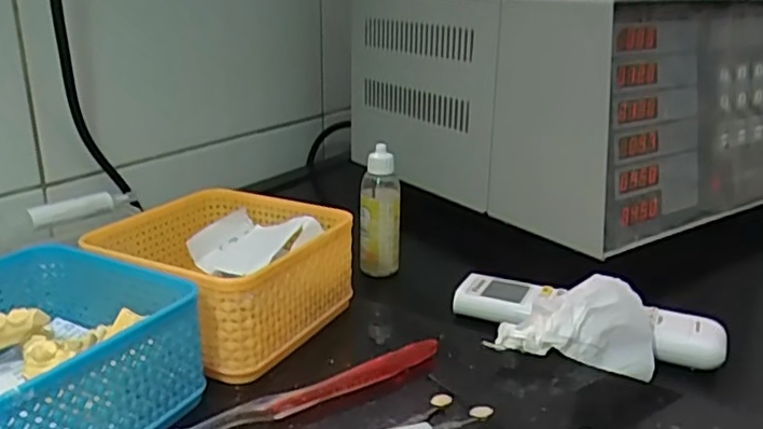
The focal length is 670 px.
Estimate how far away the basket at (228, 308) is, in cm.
43.4
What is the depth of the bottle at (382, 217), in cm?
55.3
